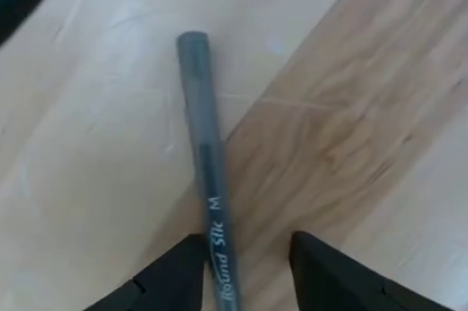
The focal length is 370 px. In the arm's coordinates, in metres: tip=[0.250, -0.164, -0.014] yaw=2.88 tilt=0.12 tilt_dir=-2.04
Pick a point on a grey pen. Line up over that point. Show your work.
Grey pen: pixel (213, 207)
Going straight down, the gripper lands at: (250, 252)
Offset right in the picture ≈ -0.011 m
Offset up in the picture ≈ 0.016 m
Picture right, in the arm's axes = (cos(yaw), sin(yaw)) = (cos(2.88), sin(2.88)) = (-0.966, 0.259)
Picture up, in the arm's axes = (-sin(yaw), cos(yaw)) = (-0.259, -0.966)
Move = offset right × picture right + offset up × picture up = -0.011 × (-0.966, 0.259) + 0.016 × (-0.259, -0.966) = (0.006, -0.018) m
Target = tip + move = (0.250, -0.164) + (0.006, -0.018) = (0.256, -0.182) m
Distance to move = √(0.006² + (-0.018)²) = 0.019 m
Lined up before the move (within 0.02 m)? 0.019 < 0.02, so yes
